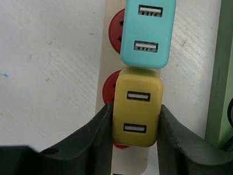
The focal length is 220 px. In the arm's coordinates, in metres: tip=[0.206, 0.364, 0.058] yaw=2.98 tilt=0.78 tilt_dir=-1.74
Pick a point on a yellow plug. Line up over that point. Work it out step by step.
Yellow plug: pixel (136, 108)
Spot straight below the gripper: (135, 110)
Error right in the image ≈ 0.001 m
Error up in the image ≈ 0.006 m
Image right, in the arm's axes = (cos(yaw), sin(yaw)) = (cos(2.98), sin(2.98)) = (-0.987, 0.161)
Image up, in the arm's axes = (-sin(yaw), cos(yaw)) = (-0.161, -0.987)
Move = error right × image right + error up × image up = 0.001 × (-0.987, 0.161) + 0.006 × (-0.161, -0.987) = (-0.002, -0.006) m
Target = tip + move = (0.206, 0.364) + (-0.002, -0.006) = (0.204, 0.358) m
Length of the move = √((-0.002)² + (-0.006)²) = 0.006 m
Lined up already (within 0.02 m)? 0.006 < 0.02, so yes
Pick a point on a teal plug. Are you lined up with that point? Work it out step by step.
Teal plug: pixel (148, 29)
Spot straight below the gripper: (135, 110)
Error right in the image ≈ 0.007 m
Error up in the image ≈ 0.049 m
Image right, in the arm's axes = (cos(yaw), sin(yaw)) = (cos(2.98), sin(2.98)) = (-0.987, 0.161)
Image up, in the arm's axes = (-sin(yaw), cos(yaw)) = (-0.161, -0.987)
Move = error right × image right + error up × image up = 0.007 × (-0.987, 0.161) + 0.049 × (-0.161, -0.987) = (-0.015, -0.047) m
Target = tip + move = (0.206, 0.364) + (-0.015, -0.047) = (0.191, 0.317) m
Length of the move = √((-0.015)² + (-0.047)²) = 0.049 m
Lined up (within 0.02 m)? 0.049 ≥ 0.02, so no
